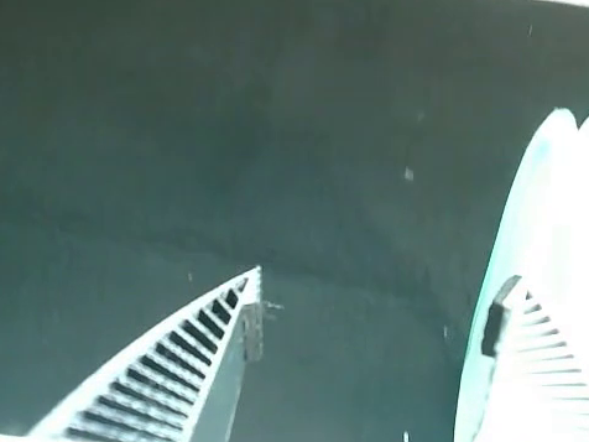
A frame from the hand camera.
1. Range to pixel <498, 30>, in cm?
45.6 cm.
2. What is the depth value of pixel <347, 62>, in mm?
442 mm.
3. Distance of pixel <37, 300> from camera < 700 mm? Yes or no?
Yes.
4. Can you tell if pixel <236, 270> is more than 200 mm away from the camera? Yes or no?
Yes.
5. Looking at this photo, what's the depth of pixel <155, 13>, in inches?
18.8 in.
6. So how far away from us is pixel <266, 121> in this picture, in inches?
16.5 in.
